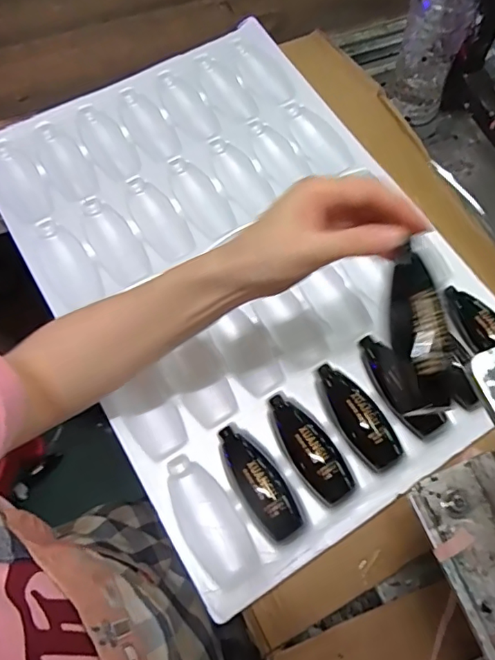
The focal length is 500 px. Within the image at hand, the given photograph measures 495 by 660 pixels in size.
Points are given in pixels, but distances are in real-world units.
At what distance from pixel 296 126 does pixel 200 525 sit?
449mm

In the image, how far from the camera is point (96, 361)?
36.8cm

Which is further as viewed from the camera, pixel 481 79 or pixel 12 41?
pixel 12 41

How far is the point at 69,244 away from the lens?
0.54m

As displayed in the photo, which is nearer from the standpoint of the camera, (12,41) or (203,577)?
(203,577)

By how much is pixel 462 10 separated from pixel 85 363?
48.9 cm

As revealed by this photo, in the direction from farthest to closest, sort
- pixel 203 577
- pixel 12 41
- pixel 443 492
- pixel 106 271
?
pixel 12 41
pixel 106 271
pixel 203 577
pixel 443 492

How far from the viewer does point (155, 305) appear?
1.150 feet

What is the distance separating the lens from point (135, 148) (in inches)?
22.76

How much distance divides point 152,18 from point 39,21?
0.17 metres

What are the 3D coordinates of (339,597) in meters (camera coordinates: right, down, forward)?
(0.077, 0.219, 0.408)

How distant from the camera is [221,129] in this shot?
0.58 metres

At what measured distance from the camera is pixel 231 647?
1.789 ft

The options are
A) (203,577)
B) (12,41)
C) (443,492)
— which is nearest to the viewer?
(443,492)

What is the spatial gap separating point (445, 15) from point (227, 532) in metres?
0.53

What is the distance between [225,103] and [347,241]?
37.5 cm

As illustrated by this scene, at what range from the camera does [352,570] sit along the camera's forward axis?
410 millimetres

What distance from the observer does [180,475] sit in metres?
0.45

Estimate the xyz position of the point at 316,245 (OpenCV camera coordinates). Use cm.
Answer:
(4.3, -5.1, 29.9)

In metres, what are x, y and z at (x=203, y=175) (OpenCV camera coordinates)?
(-0.046, -0.172, 0.564)

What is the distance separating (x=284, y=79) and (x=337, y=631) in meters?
0.57

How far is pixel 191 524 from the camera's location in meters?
0.44
